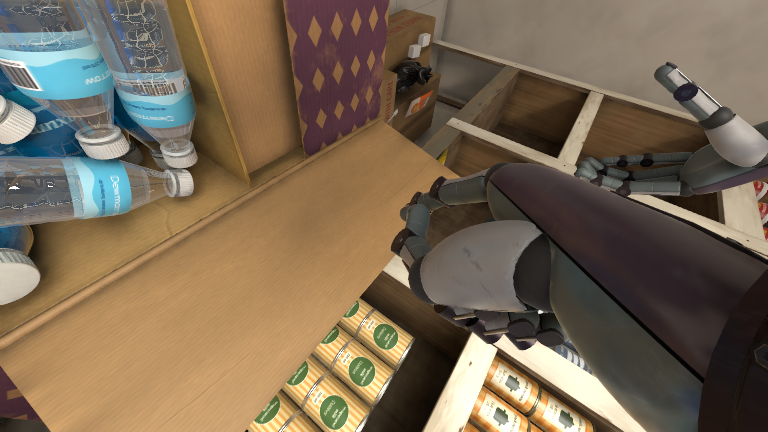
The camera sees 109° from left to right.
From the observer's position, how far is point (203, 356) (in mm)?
242

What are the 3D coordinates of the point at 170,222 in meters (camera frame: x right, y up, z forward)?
(-0.234, -0.007, 0.303)

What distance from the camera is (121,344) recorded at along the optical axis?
231mm

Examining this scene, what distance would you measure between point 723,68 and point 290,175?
1466 mm

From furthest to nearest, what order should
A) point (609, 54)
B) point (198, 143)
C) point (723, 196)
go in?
point (609, 54), point (723, 196), point (198, 143)

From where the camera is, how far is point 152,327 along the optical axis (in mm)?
243

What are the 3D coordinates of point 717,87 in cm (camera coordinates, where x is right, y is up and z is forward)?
(117.3, 45.2, 97.1)

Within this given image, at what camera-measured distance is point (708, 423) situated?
0.040m

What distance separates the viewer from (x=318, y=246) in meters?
0.331

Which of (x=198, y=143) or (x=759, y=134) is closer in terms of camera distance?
(x=759, y=134)

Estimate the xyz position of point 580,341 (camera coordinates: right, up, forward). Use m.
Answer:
(0.042, -0.027, 0.060)

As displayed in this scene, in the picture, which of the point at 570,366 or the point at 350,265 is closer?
the point at 350,265

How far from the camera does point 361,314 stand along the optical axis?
57.8 centimetres

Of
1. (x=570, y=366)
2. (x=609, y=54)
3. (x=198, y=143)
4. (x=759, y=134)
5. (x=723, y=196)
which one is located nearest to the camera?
(x=759, y=134)

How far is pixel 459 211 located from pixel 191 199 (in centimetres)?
85.5

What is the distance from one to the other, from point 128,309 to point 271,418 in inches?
13.34

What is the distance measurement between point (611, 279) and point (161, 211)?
0.393 metres

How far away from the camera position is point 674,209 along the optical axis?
706mm

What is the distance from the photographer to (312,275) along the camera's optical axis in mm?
309

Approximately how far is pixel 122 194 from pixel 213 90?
129 millimetres

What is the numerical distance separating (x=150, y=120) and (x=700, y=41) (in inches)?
60.29

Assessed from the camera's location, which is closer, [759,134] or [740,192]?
[759,134]

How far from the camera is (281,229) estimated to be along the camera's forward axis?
33.0 centimetres
